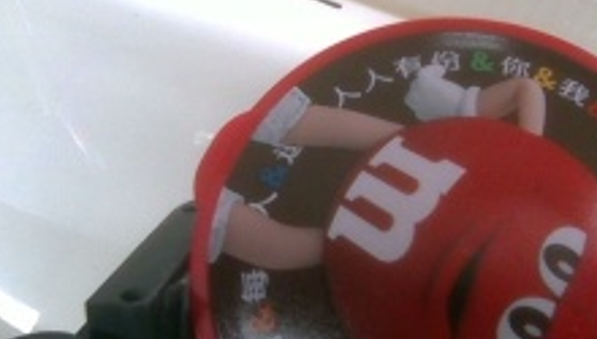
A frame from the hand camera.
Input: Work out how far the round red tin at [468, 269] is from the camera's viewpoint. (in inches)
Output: roughly 2.7 inches
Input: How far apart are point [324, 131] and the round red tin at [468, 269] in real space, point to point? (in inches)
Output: roughly 1.0 inches
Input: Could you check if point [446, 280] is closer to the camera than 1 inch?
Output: no
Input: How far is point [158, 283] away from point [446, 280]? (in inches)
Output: roughly 1.4 inches
